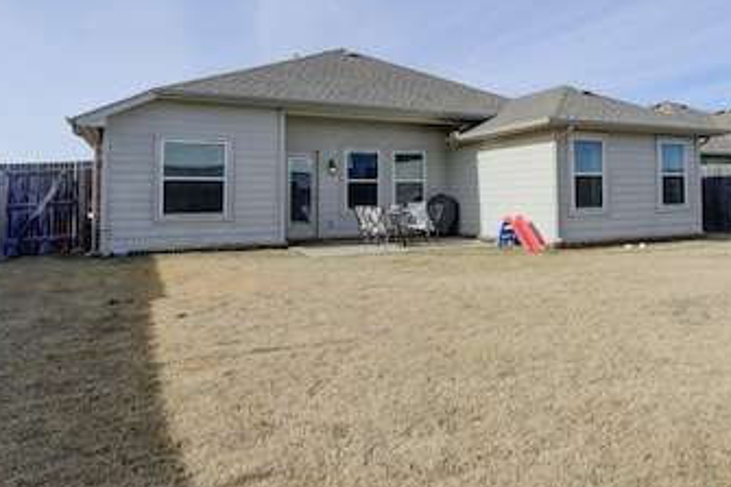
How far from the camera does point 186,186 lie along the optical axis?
1176 centimetres

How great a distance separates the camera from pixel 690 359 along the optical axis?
3973 mm

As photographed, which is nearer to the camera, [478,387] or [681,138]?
[478,387]

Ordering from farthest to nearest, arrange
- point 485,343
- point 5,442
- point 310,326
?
point 310,326
point 485,343
point 5,442

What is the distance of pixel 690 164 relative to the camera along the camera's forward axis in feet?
41.2

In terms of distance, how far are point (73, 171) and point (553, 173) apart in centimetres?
1008

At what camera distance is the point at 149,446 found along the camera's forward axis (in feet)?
10.4

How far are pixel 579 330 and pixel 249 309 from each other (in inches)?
130

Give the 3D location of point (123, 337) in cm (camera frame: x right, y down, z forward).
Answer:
(-195, 73, 542)

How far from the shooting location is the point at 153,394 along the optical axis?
394 centimetres

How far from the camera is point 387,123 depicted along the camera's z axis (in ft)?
44.3

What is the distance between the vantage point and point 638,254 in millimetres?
10059

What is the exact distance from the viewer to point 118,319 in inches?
242

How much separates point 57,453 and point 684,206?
1310cm

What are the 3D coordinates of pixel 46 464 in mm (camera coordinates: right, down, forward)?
(-1380, 948, 3054)

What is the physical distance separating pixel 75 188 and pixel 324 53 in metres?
6.62

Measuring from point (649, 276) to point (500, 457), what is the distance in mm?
5798

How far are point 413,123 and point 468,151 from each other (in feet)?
4.92

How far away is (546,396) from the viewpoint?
347 cm

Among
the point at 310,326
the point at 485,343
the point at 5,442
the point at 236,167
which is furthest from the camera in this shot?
the point at 236,167

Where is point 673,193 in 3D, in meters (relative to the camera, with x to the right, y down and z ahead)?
(7.14, -1.14, 12.52)

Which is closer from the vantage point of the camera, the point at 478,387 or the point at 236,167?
the point at 478,387
